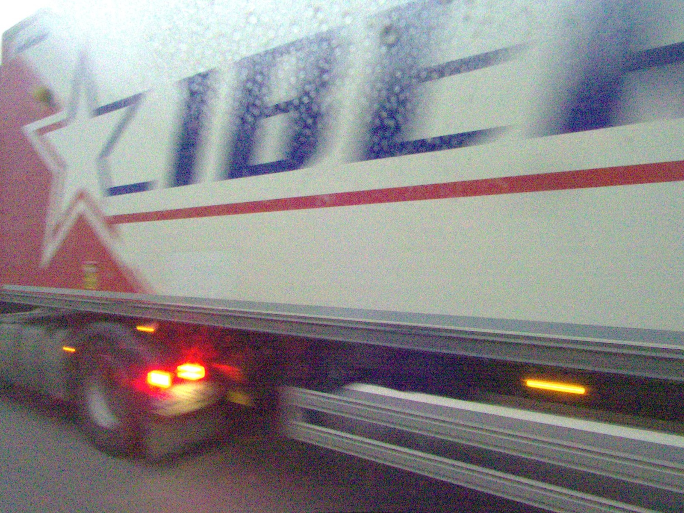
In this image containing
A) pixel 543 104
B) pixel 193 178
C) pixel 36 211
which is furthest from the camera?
pixel 36 211

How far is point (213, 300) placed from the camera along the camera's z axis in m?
2.79

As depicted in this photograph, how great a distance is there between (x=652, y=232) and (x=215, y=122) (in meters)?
2.53

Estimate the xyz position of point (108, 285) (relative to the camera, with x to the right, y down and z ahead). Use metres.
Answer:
(-1.91, 0.23, 3.55)

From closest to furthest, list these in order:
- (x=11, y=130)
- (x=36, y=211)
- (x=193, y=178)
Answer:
(x=193, y=178) < (x=36, y=211) < (x=11, y=130)

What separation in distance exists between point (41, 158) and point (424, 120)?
403 centimetres

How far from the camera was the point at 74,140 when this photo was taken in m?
3.90

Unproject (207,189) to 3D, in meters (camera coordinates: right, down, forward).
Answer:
(-0.90, -0.43, 2.88)

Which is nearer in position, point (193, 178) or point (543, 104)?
point (543, 104)

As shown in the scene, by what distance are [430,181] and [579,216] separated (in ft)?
2.20

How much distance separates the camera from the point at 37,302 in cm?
424

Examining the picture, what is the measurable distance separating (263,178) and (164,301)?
1.20 metres

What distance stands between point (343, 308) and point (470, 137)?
102cm

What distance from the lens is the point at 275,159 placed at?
2547mm

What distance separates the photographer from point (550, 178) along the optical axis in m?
1.74

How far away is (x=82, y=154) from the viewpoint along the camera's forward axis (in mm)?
3785

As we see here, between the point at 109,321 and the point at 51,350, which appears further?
the point at 109,321

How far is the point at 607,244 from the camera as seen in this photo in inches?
63.4

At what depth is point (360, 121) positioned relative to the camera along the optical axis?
222 cm

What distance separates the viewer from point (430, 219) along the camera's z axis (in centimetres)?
202

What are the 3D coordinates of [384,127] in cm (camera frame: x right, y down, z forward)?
(22, -63, 214)

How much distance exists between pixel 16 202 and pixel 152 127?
8.15 feet

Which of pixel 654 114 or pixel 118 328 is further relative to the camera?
pixel 118 328
